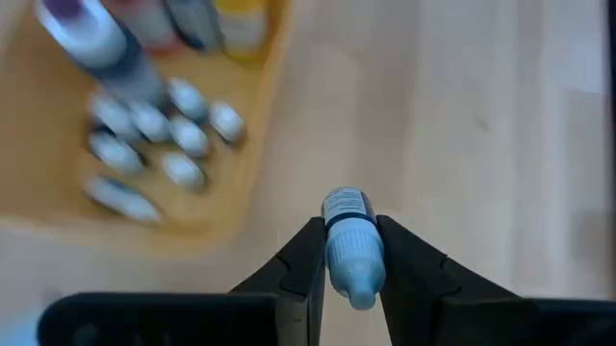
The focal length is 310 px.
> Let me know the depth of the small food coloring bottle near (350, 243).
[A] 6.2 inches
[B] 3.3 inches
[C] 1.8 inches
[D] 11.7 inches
B
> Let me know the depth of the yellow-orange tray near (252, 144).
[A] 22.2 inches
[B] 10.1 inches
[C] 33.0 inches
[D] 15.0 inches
B
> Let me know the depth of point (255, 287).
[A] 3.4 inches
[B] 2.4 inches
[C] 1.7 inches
B
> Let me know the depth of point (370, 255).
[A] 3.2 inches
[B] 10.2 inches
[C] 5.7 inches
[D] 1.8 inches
A
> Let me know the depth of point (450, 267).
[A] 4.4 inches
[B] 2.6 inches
B
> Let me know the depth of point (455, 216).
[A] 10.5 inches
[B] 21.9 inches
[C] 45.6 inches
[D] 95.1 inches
A
